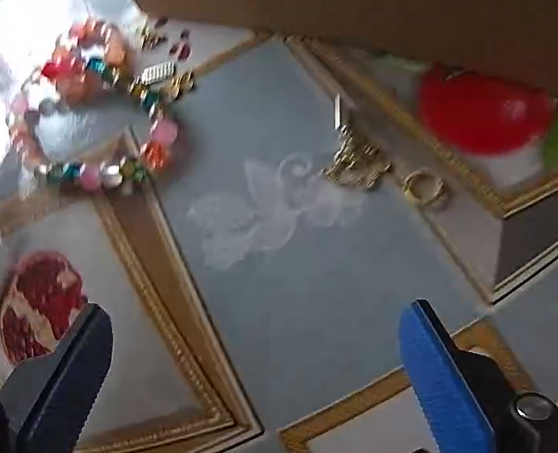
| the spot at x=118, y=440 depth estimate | 140 millimetres |
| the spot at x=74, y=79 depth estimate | 210 millimetres |
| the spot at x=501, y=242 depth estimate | 140 millimetres |
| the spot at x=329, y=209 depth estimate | 158 millimetres |
